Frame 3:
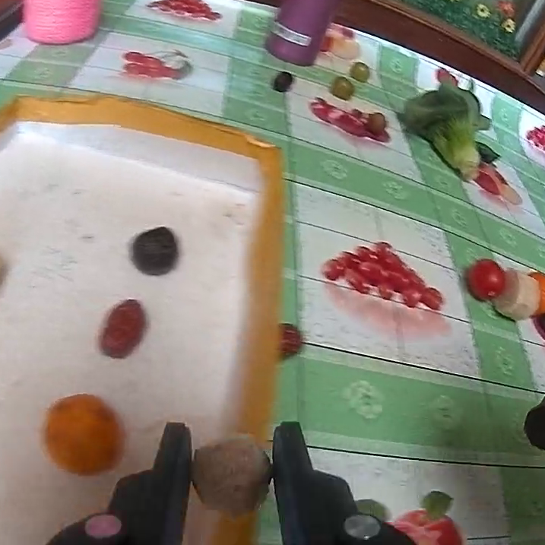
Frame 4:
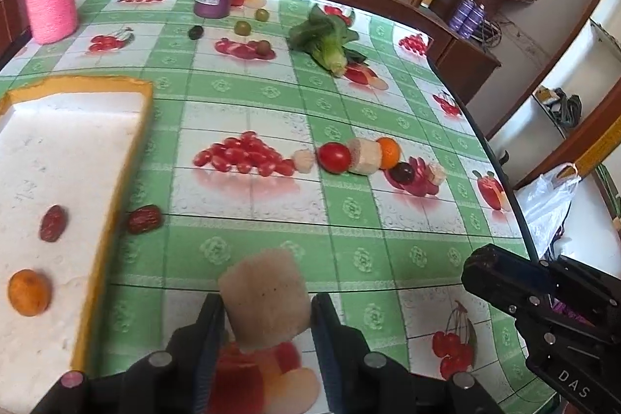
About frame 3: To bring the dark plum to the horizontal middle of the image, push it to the right.
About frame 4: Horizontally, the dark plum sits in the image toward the right.
